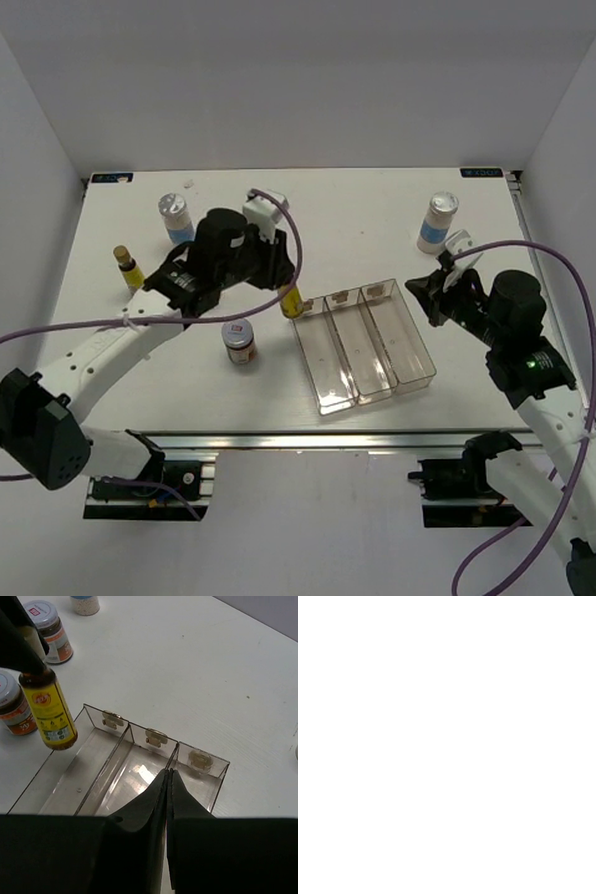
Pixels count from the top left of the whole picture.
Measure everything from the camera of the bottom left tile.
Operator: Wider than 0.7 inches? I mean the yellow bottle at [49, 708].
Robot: yes
